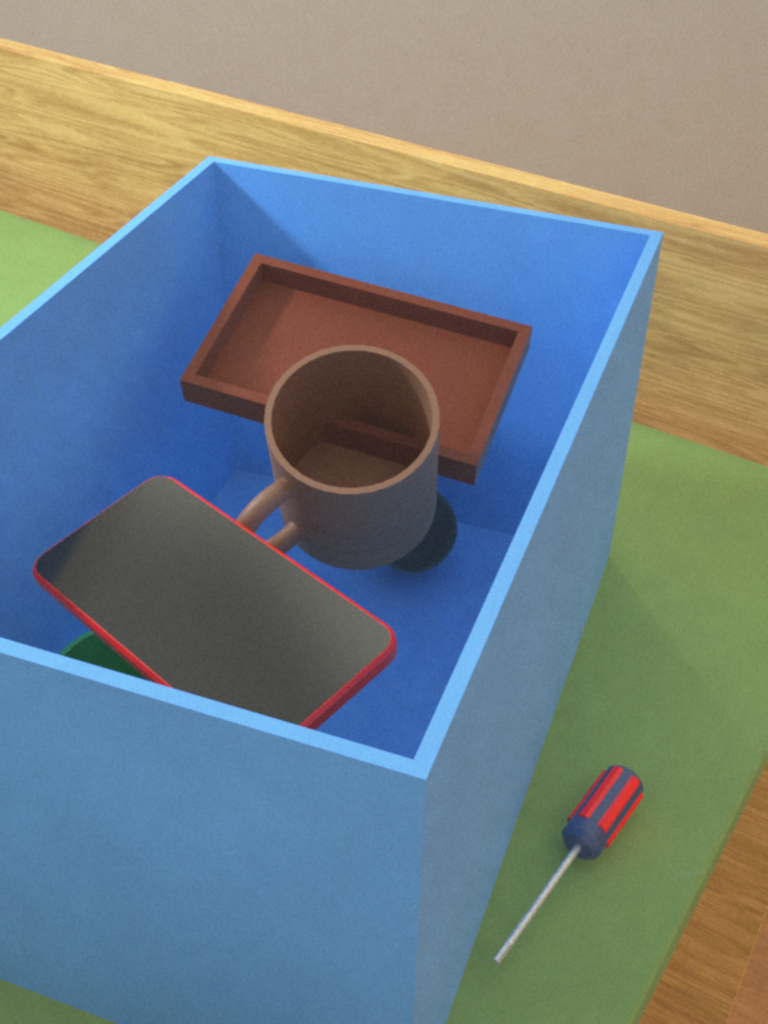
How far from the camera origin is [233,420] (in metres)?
0.810

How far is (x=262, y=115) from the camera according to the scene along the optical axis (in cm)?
98.8

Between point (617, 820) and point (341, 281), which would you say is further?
point (341, 281)

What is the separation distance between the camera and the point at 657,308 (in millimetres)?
887

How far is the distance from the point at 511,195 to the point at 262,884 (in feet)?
2.013

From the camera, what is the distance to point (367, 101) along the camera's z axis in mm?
2674

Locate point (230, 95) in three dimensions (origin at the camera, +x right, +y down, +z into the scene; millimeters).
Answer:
(-328, -889, 2638)

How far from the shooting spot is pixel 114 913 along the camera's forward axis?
1.549 ft

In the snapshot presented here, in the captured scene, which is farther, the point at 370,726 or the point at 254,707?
the point at 370,726

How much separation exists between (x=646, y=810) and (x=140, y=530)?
290 millimetres

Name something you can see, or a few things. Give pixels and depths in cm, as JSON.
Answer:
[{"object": "mug", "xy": [348, 513], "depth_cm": 54.1}, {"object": "screwdriver", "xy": [589, 830], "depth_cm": 58.5}]

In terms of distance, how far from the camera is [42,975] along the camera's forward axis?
528 mm

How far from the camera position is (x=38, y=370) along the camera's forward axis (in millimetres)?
579

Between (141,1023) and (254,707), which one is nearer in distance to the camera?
(254,707)

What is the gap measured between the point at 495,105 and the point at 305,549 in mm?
2316

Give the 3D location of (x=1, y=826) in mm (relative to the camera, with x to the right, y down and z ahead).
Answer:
(-143, 118, 463)

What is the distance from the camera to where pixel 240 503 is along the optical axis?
806 mm

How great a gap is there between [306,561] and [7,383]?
9.99 inches
